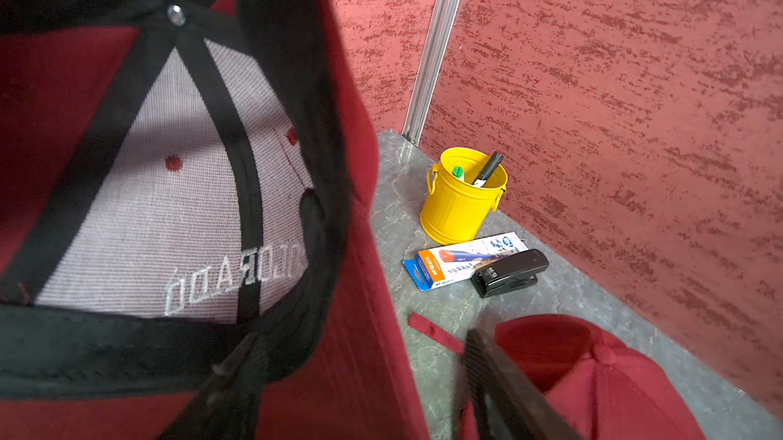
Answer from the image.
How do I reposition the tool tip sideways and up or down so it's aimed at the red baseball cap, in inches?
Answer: 7.2 right and 5.5 down
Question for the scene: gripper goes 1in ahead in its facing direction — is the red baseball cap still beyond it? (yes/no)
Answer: Yes.
